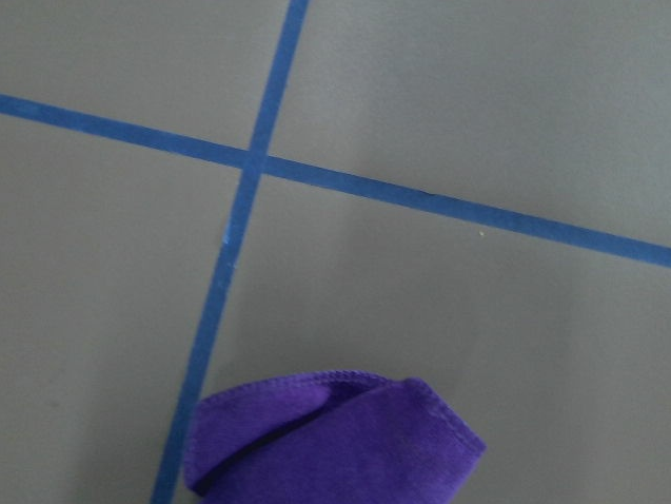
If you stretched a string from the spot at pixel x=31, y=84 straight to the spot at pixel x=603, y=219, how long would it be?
30.3cm
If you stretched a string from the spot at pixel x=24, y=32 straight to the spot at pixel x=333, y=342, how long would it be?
22.9cm
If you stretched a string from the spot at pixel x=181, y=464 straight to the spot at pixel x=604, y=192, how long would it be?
25.0cm
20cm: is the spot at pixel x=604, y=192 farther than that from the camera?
yes
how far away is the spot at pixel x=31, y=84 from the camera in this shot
25.3cm
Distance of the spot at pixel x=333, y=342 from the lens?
24.0cm
